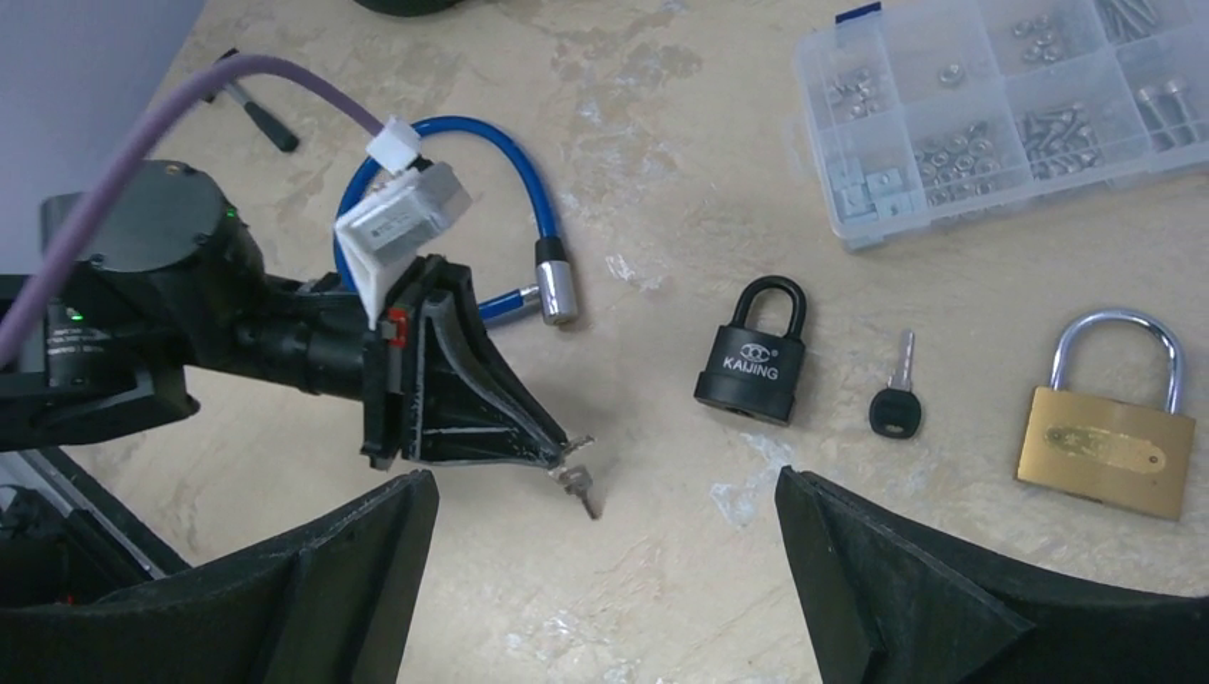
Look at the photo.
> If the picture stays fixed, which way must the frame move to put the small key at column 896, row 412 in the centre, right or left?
right
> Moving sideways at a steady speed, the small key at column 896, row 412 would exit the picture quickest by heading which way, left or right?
right
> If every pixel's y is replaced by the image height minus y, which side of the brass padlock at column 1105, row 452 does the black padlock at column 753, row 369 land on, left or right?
left
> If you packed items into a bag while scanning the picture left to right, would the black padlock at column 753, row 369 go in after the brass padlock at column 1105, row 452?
no
